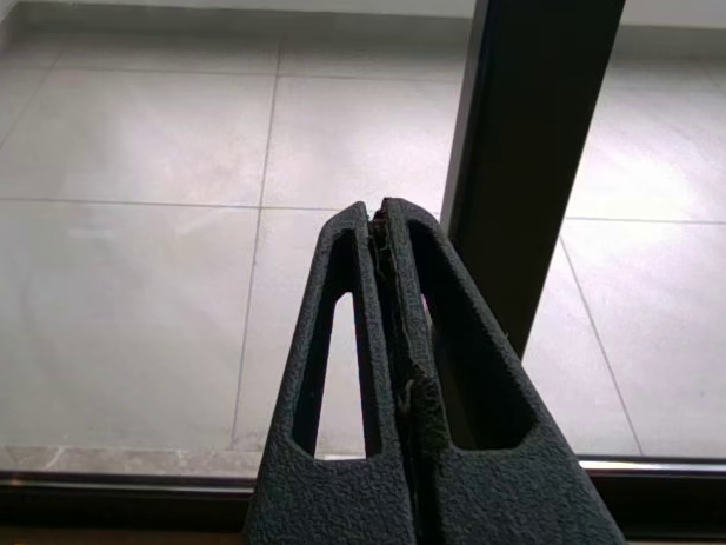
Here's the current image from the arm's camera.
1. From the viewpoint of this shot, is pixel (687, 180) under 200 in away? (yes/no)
yes
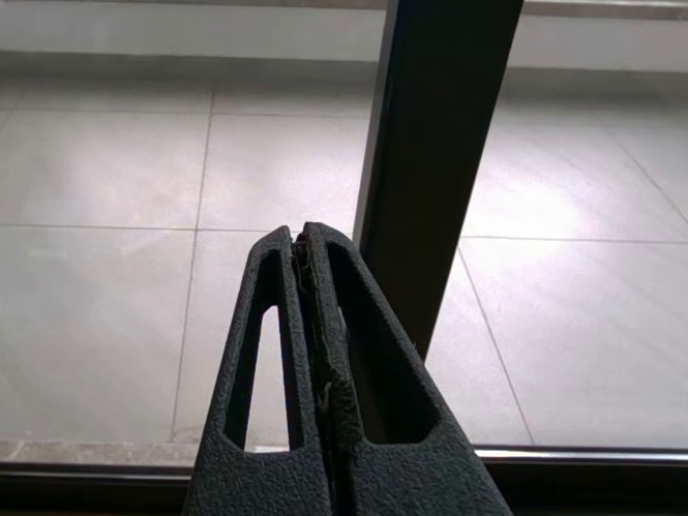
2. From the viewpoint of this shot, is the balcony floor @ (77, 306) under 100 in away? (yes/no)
yes
